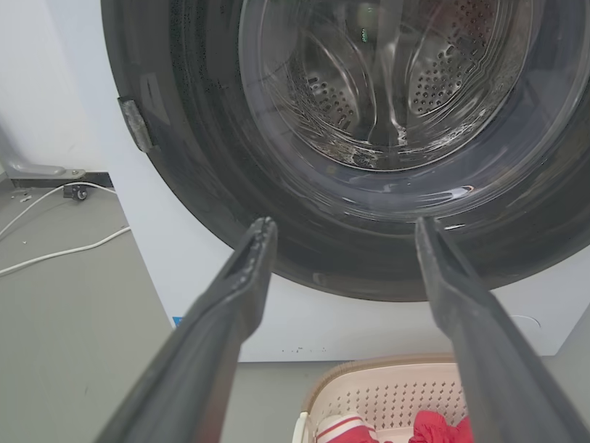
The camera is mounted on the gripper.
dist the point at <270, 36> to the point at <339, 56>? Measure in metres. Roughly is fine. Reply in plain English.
They're about 0.07 m apart.
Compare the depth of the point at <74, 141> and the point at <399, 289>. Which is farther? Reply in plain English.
The point at <74, 141> is more distant.
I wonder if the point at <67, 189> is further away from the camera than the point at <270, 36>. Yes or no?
yes
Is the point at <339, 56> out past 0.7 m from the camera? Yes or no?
no
